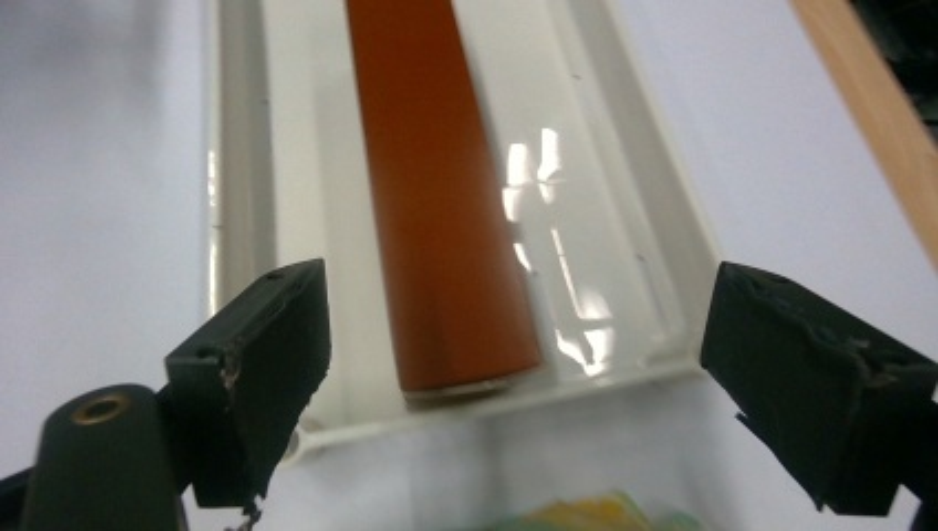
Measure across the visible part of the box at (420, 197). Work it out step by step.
Actual size ≈ 4.7 cm
Edges: (374, 206), (498, 183)
Apparent size = √((498 - 374)² + (206 - 183)²) = 126 px
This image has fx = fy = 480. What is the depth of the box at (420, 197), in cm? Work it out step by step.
Depth = focal length · actual size / apparent size = 480 · 4.7 / 126 = 17.9 cm
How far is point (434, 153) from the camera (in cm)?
18.5
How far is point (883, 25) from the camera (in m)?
1.21
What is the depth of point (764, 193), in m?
0.27
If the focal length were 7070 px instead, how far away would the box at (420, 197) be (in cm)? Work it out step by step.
Depth = focal length · actual size / apparent size = 7070 · 4.7 / 126 = 263.7 cm
